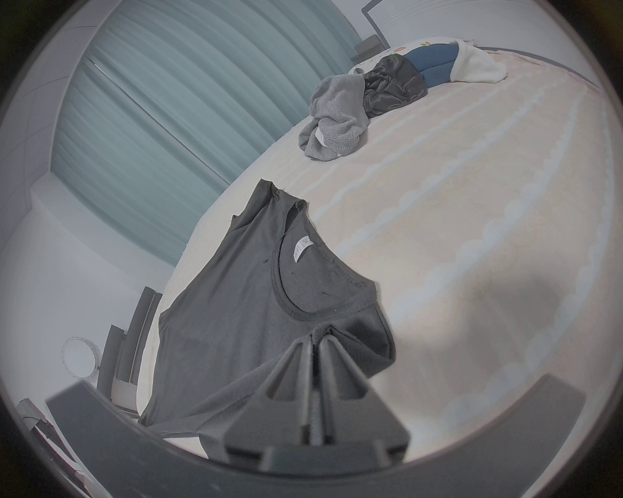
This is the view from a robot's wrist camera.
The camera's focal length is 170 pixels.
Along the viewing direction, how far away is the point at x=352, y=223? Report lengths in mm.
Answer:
approximately 174 mm
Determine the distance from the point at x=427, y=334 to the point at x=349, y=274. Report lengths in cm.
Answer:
approximately 7.5 cm
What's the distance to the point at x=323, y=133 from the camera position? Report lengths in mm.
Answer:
approximately 264 mm
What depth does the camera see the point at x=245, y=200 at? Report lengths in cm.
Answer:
approximately 52.8 cm
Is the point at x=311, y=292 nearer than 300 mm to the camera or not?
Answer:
yes
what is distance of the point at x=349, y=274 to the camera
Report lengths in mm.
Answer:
approximately 140 mm
